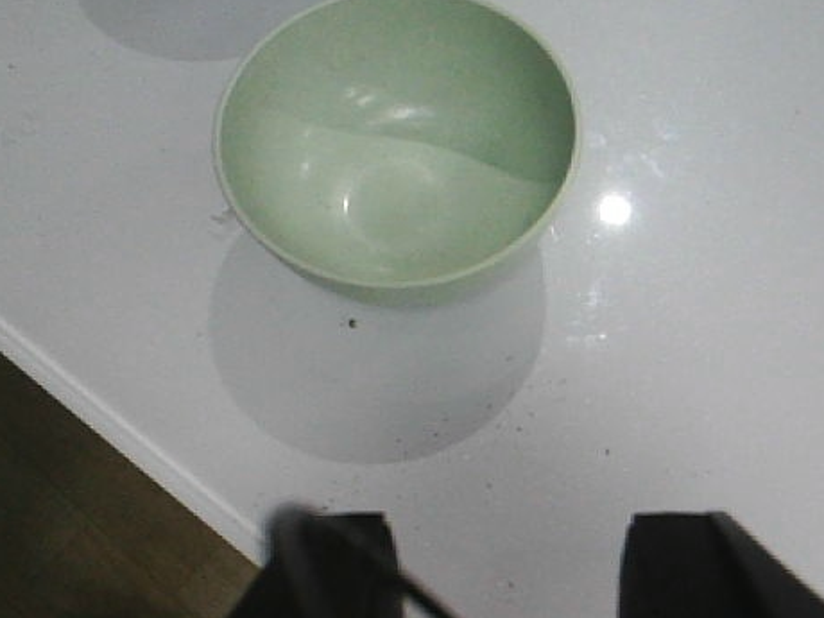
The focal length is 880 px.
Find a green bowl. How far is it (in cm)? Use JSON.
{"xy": [396, 129], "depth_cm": 37.4}
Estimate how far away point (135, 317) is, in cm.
35.6
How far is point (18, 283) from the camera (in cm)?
36.2
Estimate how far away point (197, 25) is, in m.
0.42
